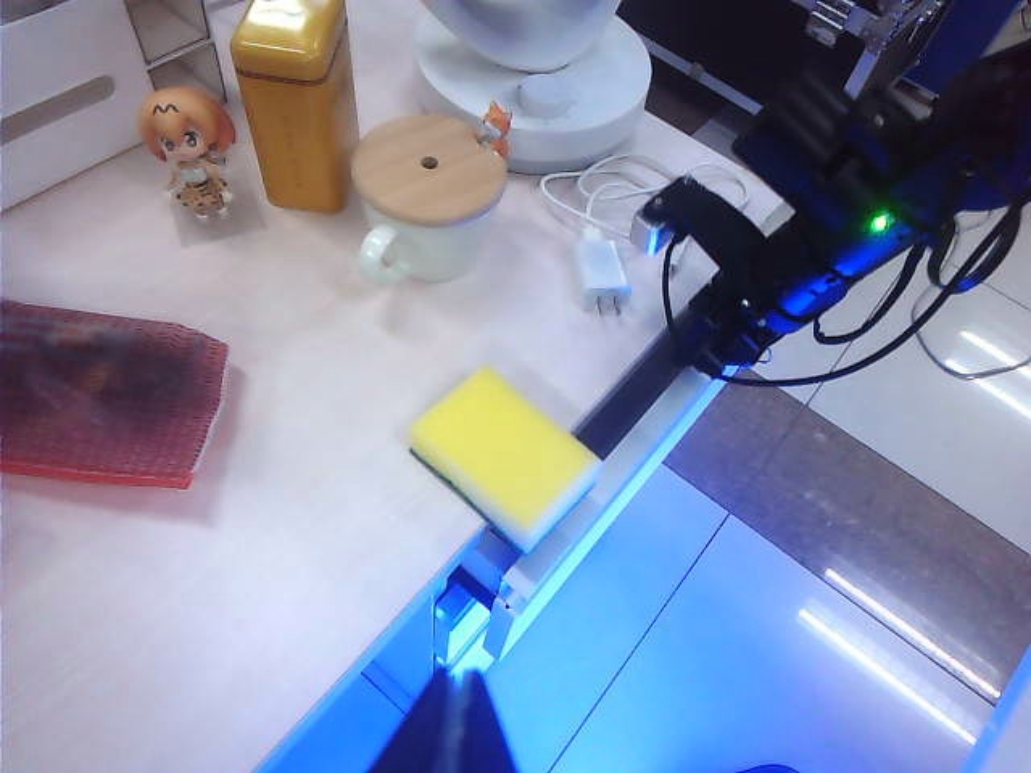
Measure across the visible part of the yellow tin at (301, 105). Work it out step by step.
Actual size ≈ 7.9 cm
Opposite edges: (245, 110), (354, 102)
Apparent size = sqrt((354 - 245)^2 + (110 - 102)^2) = 109 px
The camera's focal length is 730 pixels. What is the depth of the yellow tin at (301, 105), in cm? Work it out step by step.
Depth = focal length * actual size / apparent size = 730 * 7.9 / 109 = 52.9 cm
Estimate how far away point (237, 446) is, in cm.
45.9
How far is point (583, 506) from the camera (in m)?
0.481
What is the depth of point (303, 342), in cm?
50.6
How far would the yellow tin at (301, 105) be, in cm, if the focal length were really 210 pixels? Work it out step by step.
Depth = focal length * actual size / apparent size = 210 * 7.9 / 109 = 15.2 cm
